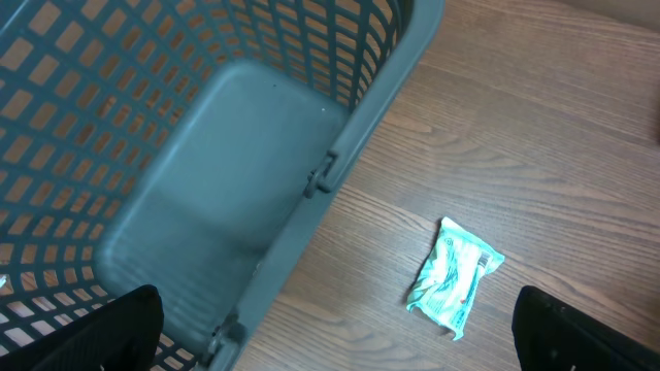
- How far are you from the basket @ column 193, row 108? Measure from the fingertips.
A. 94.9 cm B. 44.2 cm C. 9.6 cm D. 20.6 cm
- B
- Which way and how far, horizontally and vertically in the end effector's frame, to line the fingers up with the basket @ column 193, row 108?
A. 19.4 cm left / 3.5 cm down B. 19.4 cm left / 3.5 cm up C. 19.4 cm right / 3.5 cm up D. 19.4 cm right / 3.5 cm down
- A
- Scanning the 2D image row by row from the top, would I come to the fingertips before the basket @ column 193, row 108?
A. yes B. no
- B
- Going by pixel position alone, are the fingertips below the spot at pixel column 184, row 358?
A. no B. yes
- A
